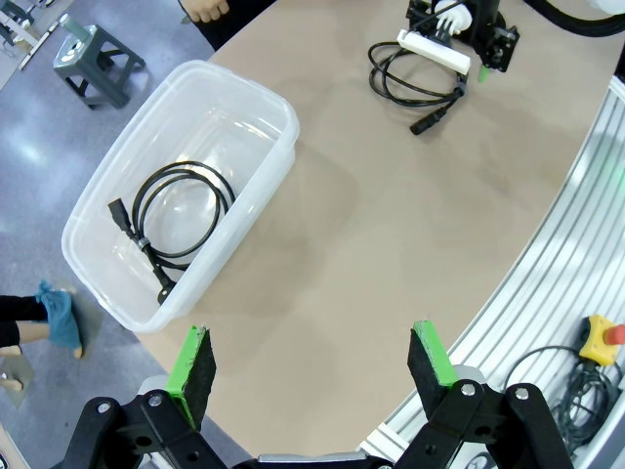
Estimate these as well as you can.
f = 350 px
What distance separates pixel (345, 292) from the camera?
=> Measured from the camera, pixel (345, 292) is 18.2 in away.
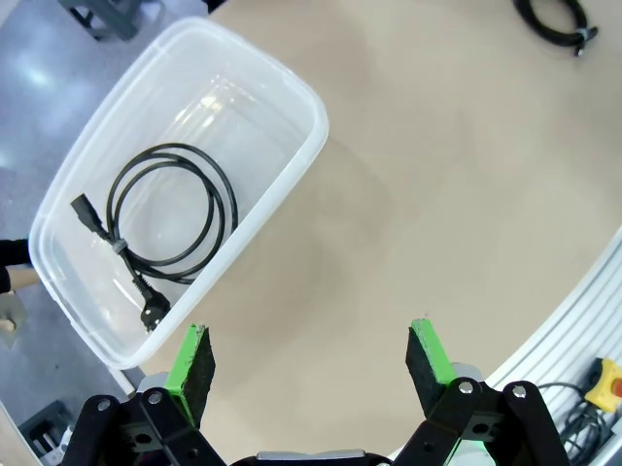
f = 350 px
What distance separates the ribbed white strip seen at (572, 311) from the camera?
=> Measured from the camera, the ribbed white strip seen at (572, 311) is 18.9 in away.
